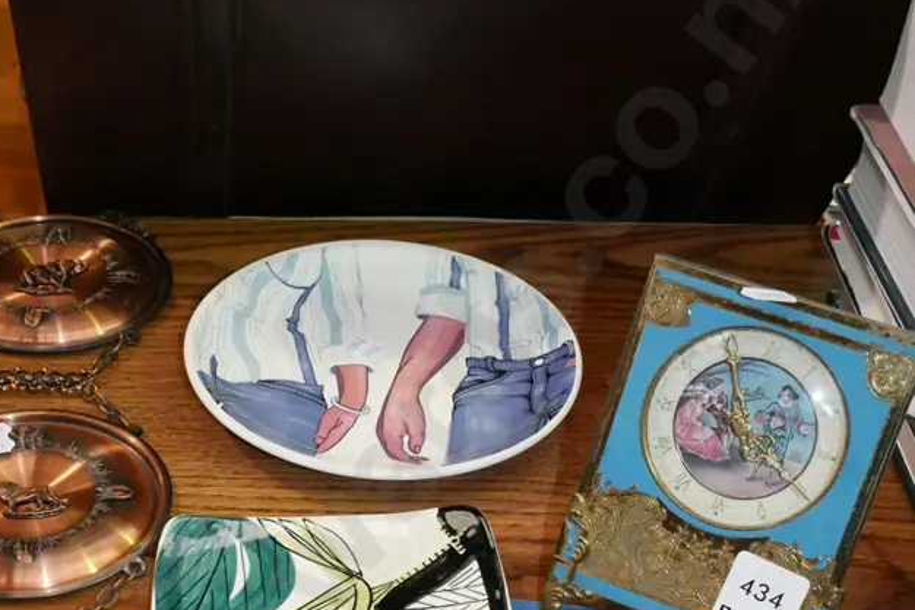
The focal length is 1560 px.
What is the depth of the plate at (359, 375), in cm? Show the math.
Edges: (184, 361), (582, 361)
Physical span ≈ 16.2 cm
Apparent span = 582 - 184 = 398 px
Distance from the camera = focal length * physical span / apparent span = 1560 * 16.2 / 398 = 63.5 cm
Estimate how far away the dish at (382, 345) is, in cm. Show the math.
Edges: (183, 360), (582, 360)
Physical span ≈ 16.2 cm
Apparent span = 582 - 183 = 399 px
Distance from the camera = focal length * physical span / apparent span = 1560 * 16.2 / 399 = 63.3 cm
